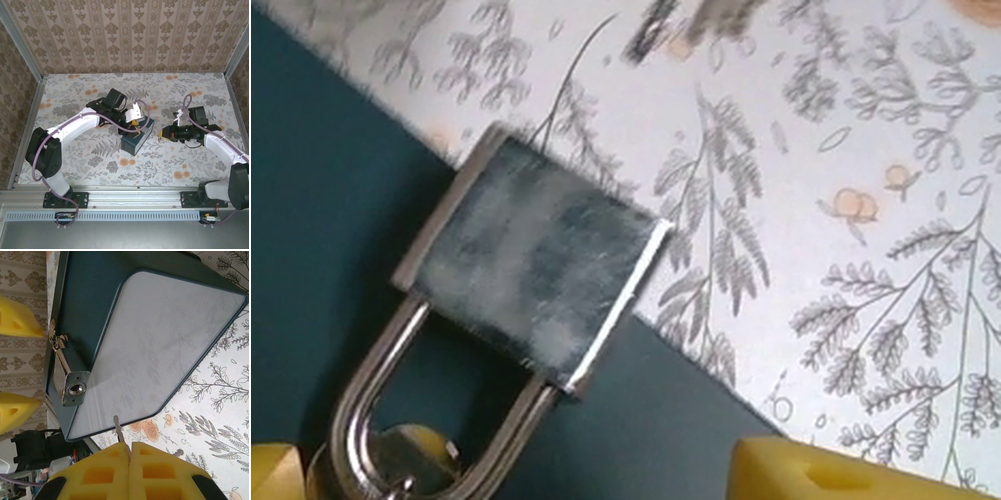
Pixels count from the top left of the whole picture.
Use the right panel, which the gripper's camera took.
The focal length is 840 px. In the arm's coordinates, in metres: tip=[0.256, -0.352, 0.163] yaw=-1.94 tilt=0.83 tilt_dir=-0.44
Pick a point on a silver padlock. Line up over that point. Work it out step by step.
Silver padlock: at (534, 265)
Spot straight below the gripper: (515, 480)
Gap right in the image: about 0.002 m
Gap up in the image: about 0.024 m
Image right, in the arm's axes = (cos(yaw), sin(yaw)) = (cos(-1.94), sin(-1.94)) = (-0.361, -0.933)
Image up, in the arm's axes = (-sin(yaw), cos(yaw)) = (0.933, -0.361)
Move = gap right * image right + gap up * image up = 0.002 * (-0.361, -0.933) + 0.024 * (0.933, -0.361) = (0.022, -0.011) m
Target = tip + move = (0.256, -0.352) + (0.022, -0.011) = (0.278, -0.363) m
Length of the move = sqrt(0.022^2 + (-0.011)^2) = 0.025 m
Lined up already (within 0.02 m)? 0.025 >= 0.02, so no
